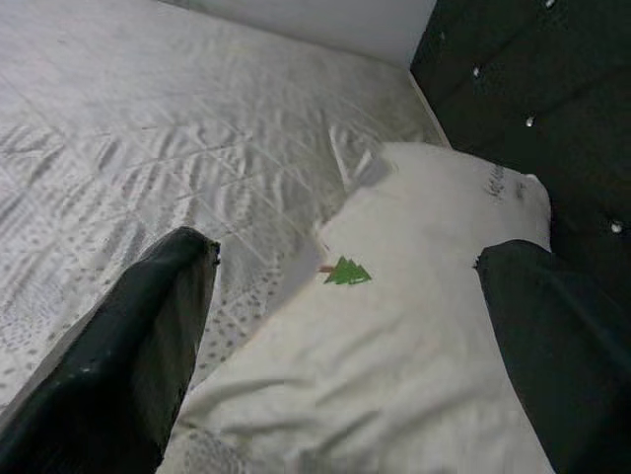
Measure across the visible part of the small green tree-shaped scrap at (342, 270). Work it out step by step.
Real size ≈ 5.2 cm
Edge pixels: (318, 270), (367, 270)
Size in pixels = 367 - 318 = 49 px
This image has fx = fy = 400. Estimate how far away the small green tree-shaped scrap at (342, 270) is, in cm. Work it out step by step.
Distance = focal length × real size / size in pixels = 400 × 5.2 / 49 = 42.4 cm
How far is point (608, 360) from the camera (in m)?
0.062
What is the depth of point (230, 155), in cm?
73.2
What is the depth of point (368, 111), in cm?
102.1
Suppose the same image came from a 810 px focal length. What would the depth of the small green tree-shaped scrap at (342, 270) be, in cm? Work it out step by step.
Distance = focal length × real size / size in pixels = 810 × 5.2 / 49 = 86.0 cm
